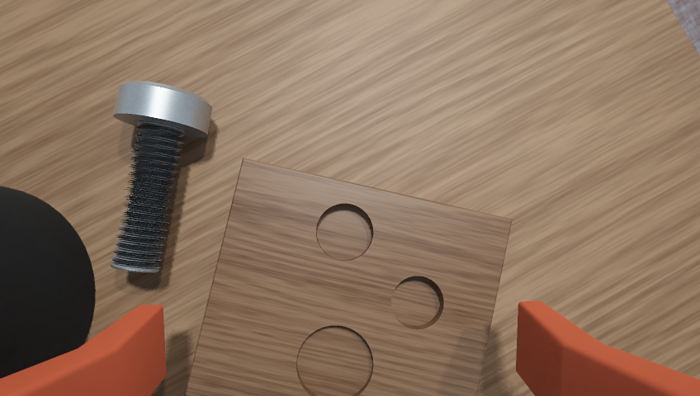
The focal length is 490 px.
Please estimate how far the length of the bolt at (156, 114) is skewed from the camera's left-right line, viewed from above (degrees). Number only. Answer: 81
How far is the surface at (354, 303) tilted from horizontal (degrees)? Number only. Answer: 0
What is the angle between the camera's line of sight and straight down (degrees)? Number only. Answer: 4
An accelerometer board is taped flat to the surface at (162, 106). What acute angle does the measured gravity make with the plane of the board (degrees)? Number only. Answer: 73
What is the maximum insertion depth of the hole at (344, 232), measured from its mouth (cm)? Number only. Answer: 0.6
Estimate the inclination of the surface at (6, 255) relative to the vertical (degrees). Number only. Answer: 1
